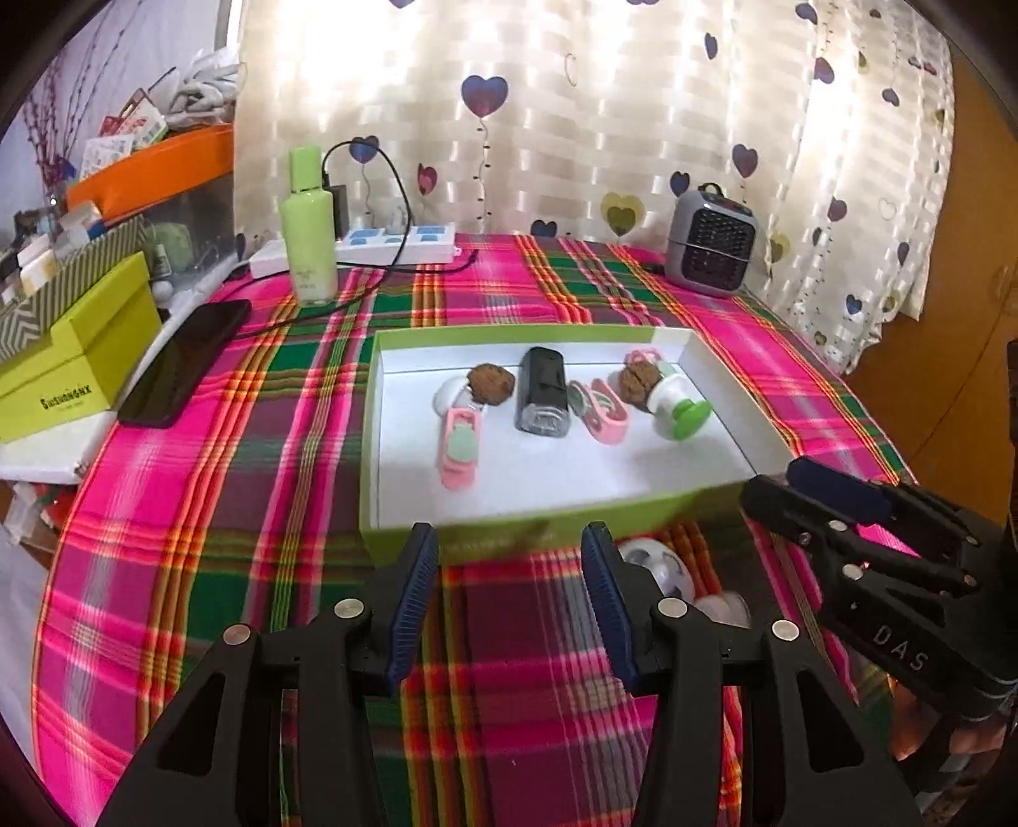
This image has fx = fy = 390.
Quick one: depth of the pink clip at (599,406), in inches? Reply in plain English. The pink clip at (599,406) has a depth from the camera of 9.1 in.
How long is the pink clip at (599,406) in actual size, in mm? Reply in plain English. In the real world, the longest dimension of the pink clip at (599,406) is about 46 mm.
